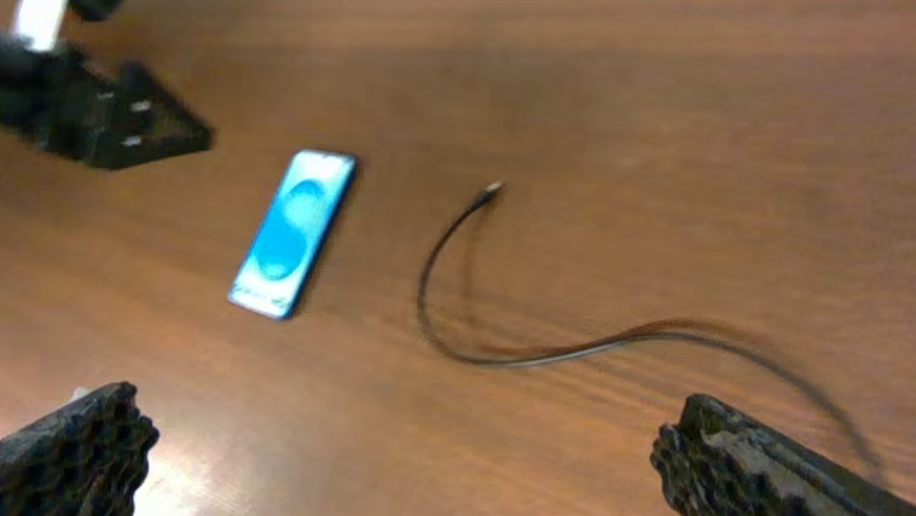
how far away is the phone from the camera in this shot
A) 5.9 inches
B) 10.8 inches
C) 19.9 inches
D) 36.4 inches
C
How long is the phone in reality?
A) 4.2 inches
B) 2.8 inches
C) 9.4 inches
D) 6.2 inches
D
